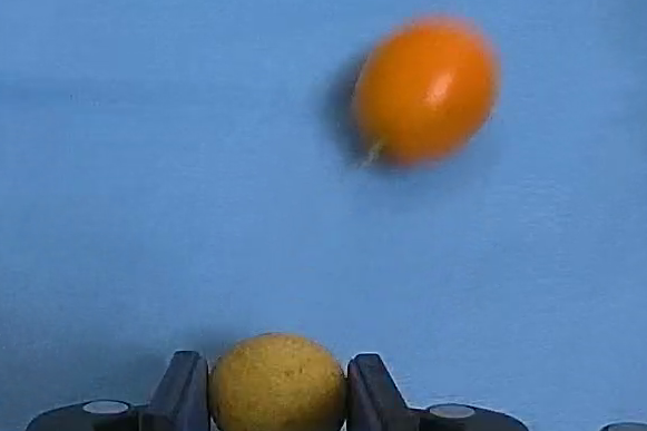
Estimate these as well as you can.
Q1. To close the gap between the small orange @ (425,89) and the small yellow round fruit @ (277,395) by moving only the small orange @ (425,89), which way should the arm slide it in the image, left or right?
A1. left

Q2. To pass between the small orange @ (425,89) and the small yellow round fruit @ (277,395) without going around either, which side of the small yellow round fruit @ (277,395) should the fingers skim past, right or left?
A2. right

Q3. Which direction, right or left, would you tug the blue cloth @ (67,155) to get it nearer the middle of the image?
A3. right

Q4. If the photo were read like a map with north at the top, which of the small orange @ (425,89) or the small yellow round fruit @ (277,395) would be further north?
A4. the small orange

